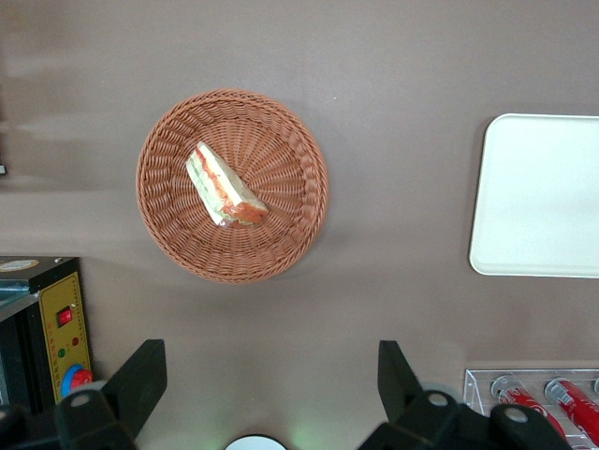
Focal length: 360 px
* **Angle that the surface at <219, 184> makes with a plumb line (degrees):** 48
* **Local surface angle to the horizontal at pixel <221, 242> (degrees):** 10
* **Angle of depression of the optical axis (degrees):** 78
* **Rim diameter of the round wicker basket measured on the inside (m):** 0.274
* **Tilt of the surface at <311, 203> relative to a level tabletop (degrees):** 59
